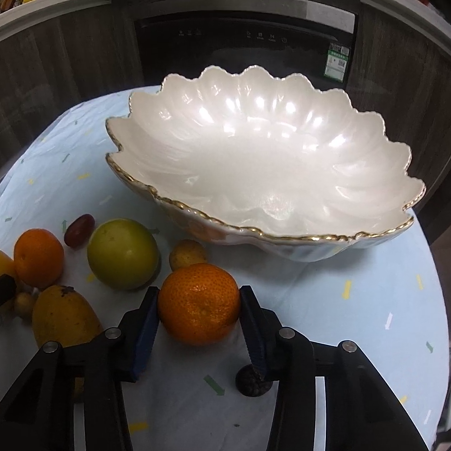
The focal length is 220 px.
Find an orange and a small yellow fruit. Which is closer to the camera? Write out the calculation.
Orange: pixel (198, 304), depth ≈ 9.8 cm
Small yellow fruit: pixel (188, 254), depth ≈ 13.4 cm
Comparison: 9.8 < 13.4
Answer: orange
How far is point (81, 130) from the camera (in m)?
0.276
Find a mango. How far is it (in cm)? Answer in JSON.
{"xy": [63, 316], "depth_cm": 10.0}
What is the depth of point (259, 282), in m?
0.141
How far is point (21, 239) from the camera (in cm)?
12.7
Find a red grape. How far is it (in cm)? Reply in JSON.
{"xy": [79, 229], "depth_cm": 16.2}
